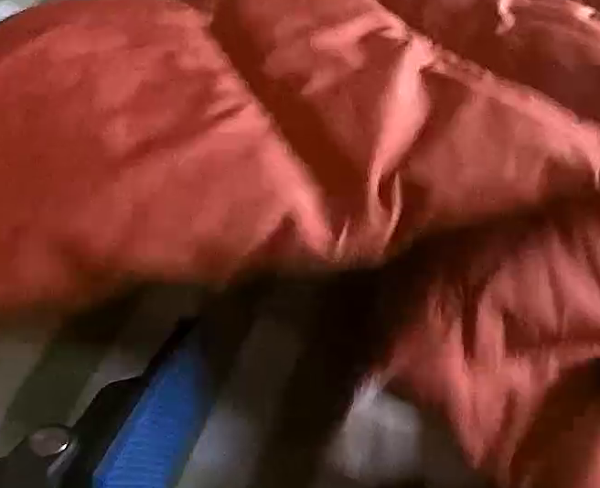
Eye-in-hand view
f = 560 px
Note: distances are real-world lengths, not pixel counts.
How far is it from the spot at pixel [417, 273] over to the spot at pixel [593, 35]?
0.074 meters.

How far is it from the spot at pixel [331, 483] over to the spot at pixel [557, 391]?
0.059 meters.

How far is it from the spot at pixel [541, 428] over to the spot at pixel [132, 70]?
0.114 meters.

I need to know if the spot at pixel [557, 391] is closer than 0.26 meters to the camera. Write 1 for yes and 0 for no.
1

